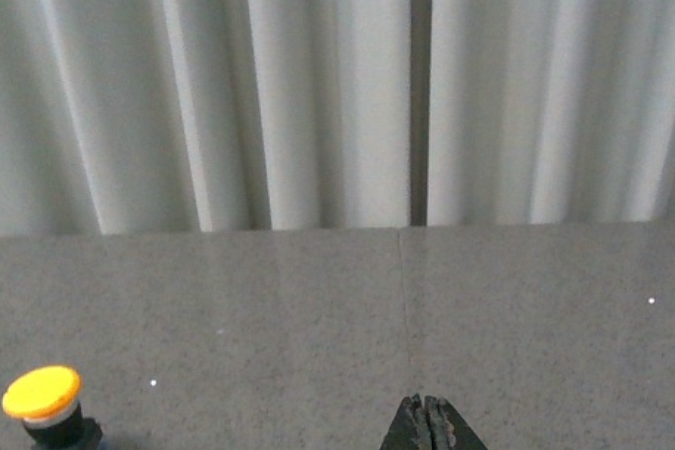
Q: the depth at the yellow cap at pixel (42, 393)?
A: about 307 millimetres
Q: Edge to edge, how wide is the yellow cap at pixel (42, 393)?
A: about 38 millimetres
